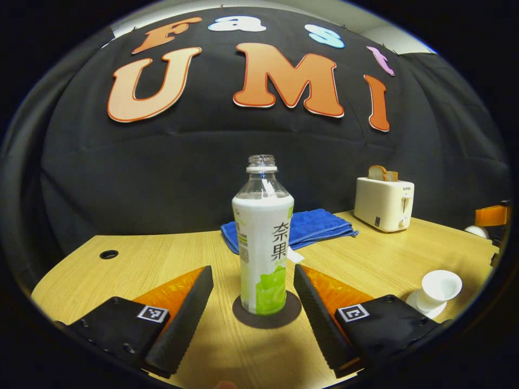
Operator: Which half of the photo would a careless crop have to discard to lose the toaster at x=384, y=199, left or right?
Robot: Right.
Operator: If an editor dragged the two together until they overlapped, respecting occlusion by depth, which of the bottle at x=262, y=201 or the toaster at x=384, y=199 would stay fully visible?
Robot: The bottle.
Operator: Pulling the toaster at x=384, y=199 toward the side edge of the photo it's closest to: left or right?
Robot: Right.
